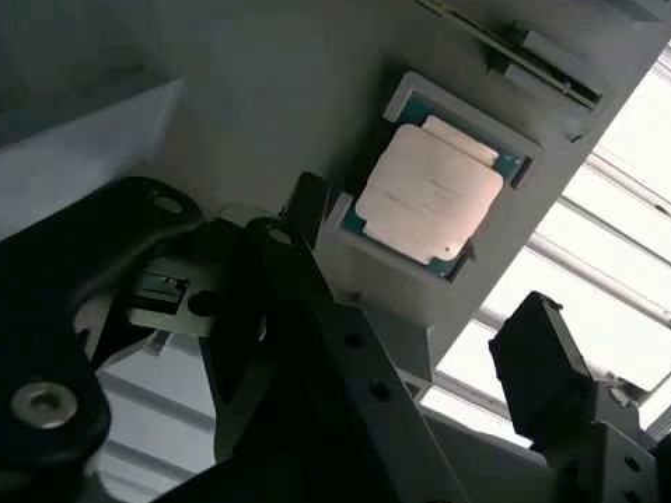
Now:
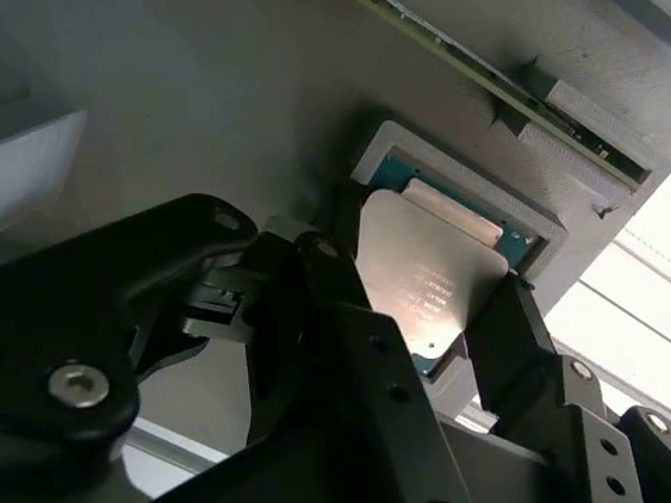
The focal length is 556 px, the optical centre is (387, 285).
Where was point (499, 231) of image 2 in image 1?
[495, 155]
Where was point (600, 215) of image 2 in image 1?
[572, 140]
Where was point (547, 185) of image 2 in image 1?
[529, 116]
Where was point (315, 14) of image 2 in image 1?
out of view
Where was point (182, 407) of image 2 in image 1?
hidden
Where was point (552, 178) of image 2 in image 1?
[533, 110]
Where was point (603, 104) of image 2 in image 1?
[568, 52]
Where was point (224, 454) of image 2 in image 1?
hidden
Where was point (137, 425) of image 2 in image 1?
hidden
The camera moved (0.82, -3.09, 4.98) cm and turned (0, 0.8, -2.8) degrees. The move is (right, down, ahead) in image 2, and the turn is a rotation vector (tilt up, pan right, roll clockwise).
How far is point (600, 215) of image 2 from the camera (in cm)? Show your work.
Same point in image 1: (572, 140)
Lens distortion: small
With the camera's turn undone = (572, 140) rotated by (0, -0.8, 2.8) degrees = (570, 150)
Shift in y = 150 - 215 = -65 px
Pixels from centre = 150 - 285 = -135 px
Depth = (focal length * move down - pixels from centre * move ahead) / shift = (556 * (-3.09) - (-135) * 4.98) / (-65) = (-1718.04 - (-672.3)) / (-65) = -1045.74 / (-65) = 16.1 cm
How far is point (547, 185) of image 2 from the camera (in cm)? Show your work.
Same point in image 1: (529, 116)
Lens distortion: small
With the camera's turn undone = (529, 116) rotated by (0, -0.8, 2.8) degrees = (529, 124)
Shift in y = 124 - 185 = -61 px
Pixels from centre = 124 - 285 = -161 px
Depth = (focal length * move down - pixels from centre * move ahead) / shift = (556 * (-3.09) - (-161) * 4.98) / (-61) = (-1718.04 - (-801.78)) / (-61) = -916.26 / (-61) = 15.0 cm
